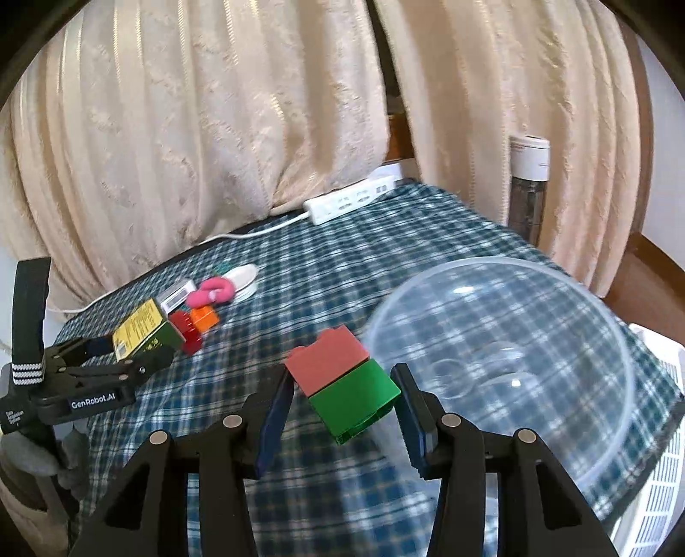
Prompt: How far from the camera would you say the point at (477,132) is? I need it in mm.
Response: 398

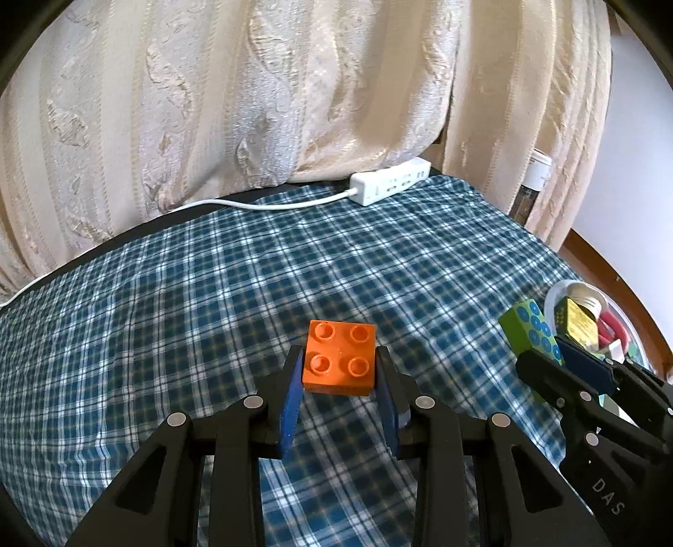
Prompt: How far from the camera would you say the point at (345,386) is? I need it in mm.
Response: 103

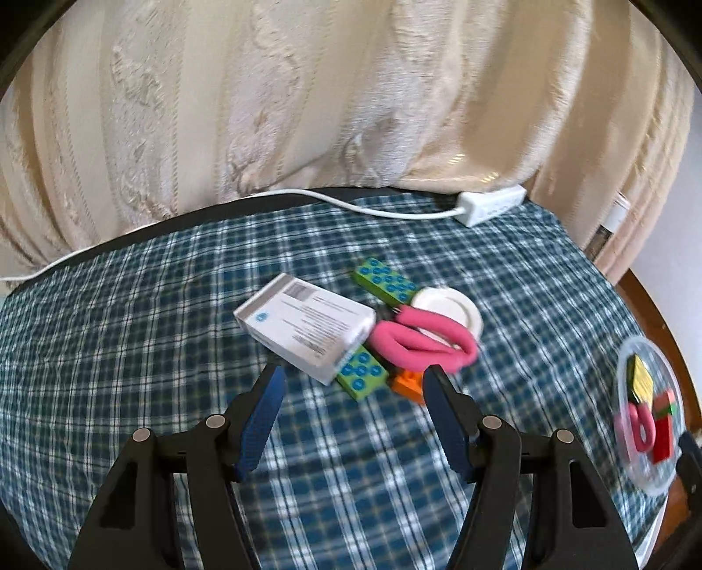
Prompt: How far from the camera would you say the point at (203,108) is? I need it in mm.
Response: 225

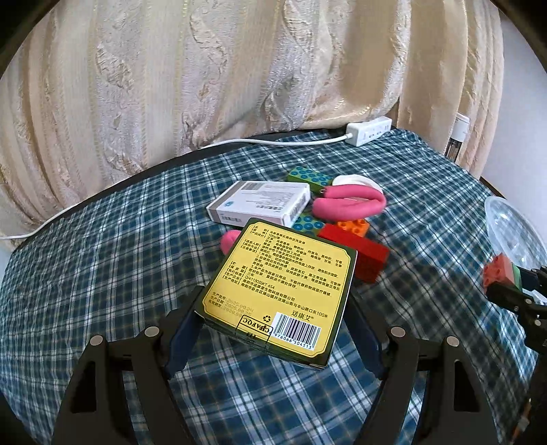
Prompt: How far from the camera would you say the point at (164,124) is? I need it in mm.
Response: 307

